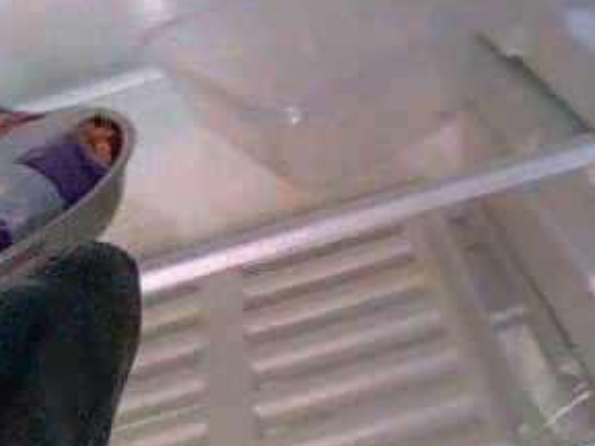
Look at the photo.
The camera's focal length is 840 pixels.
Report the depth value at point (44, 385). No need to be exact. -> The range from the camera to point (44, 385) is 7 cm.
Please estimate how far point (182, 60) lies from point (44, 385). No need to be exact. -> The vector from point (182, 60) to point (44, 385) has a length of 43 cm.
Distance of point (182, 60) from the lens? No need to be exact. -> Looking through the camera, point (182, 60) is about 48 cm away.
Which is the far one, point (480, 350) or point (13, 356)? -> Between point (480, 350) and point (13, 356), the one lying at greater depth is point (480, 350).
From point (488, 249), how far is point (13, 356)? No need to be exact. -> distance from point (488, 249) to point (13, 356) is roughly 48 cm
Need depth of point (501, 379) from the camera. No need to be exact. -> Point (501, 379) lies at roughly 45 cm from the camera.
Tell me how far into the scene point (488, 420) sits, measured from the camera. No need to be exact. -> The camera sees point (488, 420) at a depth of 43 cm.
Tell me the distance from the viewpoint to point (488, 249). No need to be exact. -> From the viewpoint of this photo, point (488, 249) is 53 cm away.
